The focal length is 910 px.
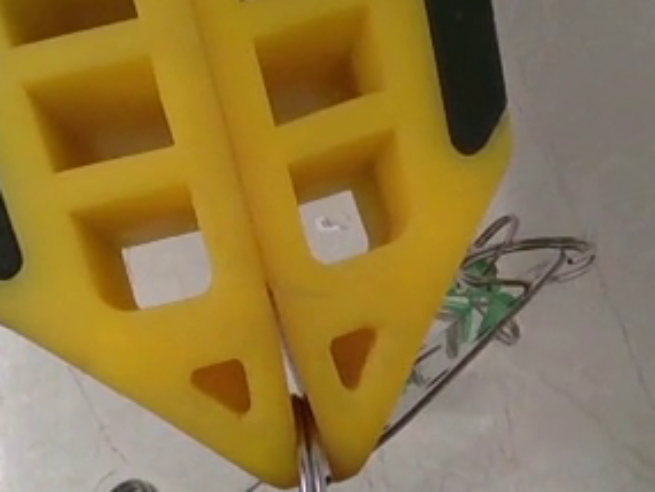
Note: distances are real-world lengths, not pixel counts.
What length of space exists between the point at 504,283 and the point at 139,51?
0.255 metres

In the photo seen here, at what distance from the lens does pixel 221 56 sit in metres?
0.078

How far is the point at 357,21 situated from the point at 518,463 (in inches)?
9.95

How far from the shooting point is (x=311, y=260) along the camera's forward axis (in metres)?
0.083

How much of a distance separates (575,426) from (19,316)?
26.1 cm

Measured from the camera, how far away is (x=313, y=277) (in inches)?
3.29

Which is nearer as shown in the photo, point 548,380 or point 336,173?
point 336,173

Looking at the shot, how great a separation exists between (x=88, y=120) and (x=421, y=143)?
30 mm

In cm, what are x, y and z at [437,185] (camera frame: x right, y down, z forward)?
(1.0, -0.6, 8.4)

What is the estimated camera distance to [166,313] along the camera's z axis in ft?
0.269

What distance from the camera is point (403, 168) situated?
83mm

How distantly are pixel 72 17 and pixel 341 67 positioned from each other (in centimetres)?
2.6

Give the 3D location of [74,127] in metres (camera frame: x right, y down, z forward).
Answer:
(-0.023, -0.011, 0.082)

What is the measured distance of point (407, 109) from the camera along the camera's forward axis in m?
0.081

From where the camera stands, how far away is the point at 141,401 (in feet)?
0.276

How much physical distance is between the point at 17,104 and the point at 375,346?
0.129ft

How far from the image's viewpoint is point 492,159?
0.278 ft

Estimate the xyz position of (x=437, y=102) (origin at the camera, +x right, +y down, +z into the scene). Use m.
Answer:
(0.010, -0.013, 0.082)

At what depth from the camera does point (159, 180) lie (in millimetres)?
78

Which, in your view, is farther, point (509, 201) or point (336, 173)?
point (509, 201)

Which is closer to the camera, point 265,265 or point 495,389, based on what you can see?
point 265,265
